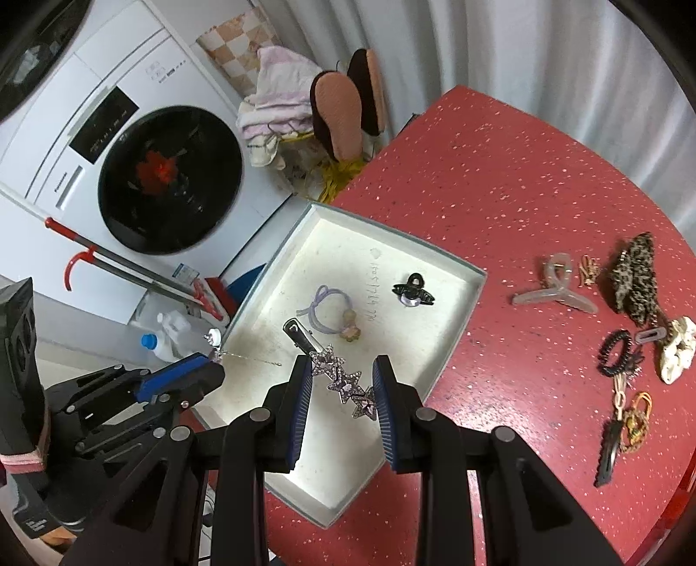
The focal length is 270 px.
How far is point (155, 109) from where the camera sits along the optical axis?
17.69 inches

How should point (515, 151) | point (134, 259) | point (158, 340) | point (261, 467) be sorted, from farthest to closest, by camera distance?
point (158, 340)
point (134, 259)
point (515, 151)
point (261, 467)

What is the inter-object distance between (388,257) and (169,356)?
930 millimetres

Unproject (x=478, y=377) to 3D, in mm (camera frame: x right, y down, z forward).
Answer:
(131, 76, 225)

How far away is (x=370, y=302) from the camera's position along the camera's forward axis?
0.274m

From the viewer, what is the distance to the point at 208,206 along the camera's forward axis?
0.797m

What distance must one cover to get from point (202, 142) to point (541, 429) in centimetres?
96.2

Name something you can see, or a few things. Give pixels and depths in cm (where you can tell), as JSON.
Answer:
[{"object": "leopard-print clip", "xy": [635, 279]}, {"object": "star-studded hair clip", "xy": [335, 370], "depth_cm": 12.3}, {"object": "black coil tie", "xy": [616, 353]}, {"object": "washing machine", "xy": [144, 174], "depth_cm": 54.4}, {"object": "black comb clip", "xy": [609, 449]}, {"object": "white scrunchie", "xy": [677, 348]}]

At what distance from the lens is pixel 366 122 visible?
1.817 feet

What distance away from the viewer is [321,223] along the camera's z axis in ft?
1.061

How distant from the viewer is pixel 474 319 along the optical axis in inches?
9.56

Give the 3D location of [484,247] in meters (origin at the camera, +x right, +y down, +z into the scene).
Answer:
(0.156, -0.054, 0.260)

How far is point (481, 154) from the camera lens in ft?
0.966

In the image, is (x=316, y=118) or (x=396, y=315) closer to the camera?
(x=396, y=315)

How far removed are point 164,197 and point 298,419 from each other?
84.3cm

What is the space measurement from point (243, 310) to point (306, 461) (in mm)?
179

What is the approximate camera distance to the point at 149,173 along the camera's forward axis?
559 mm

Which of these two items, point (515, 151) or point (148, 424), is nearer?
point (148, 424)
